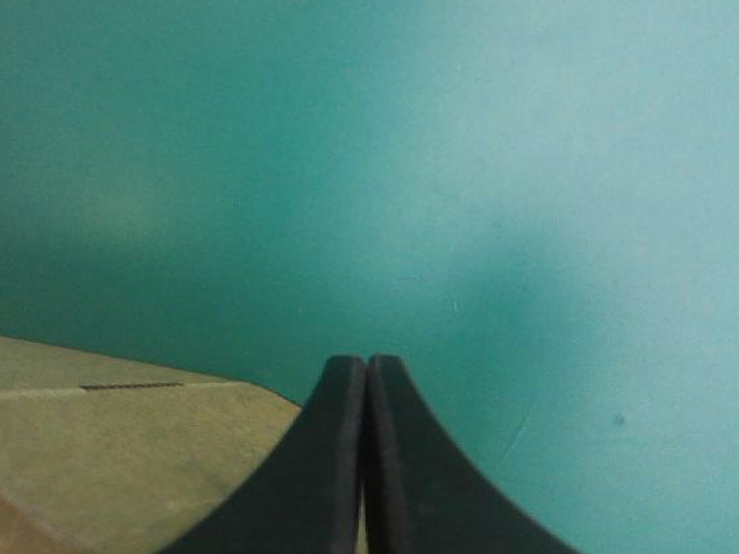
Taking depth into account, pixel (308,380) and pixel (410,340) are 48 mm apart.
The camera sees pixel (707,15) at a depth of 251 mm.
Pixel (455,412) has a depth from the camera of 277 mm.
The Euclidean distance from pixel (707,15) to pixel (455,412) measures 184 mm.
Looking through the camera, pixel (520,202) is about 268 mm away.
Along the camera's viewing axis, pixel (410,340) is 280 mm out.
Looking through the camera, pixel (647,119) is about 257 mm away.
The distance between the lens and pixel (308,380) is 289 mm.
